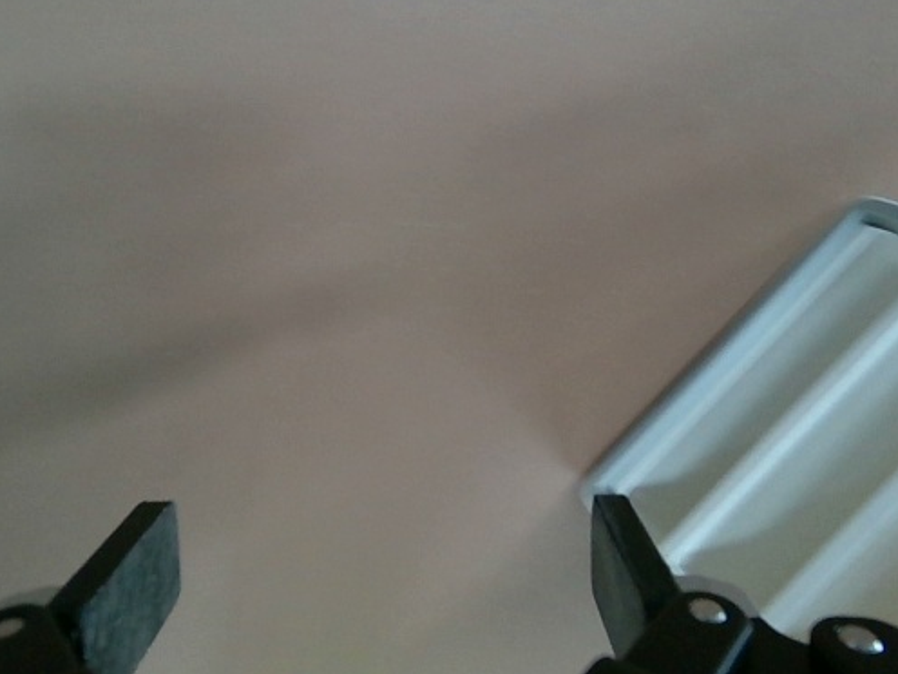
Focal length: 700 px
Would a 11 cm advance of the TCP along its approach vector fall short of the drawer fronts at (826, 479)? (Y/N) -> Y
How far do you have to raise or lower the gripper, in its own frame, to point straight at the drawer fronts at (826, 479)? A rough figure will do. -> 9 cm down
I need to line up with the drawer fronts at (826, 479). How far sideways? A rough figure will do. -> 23 cm right
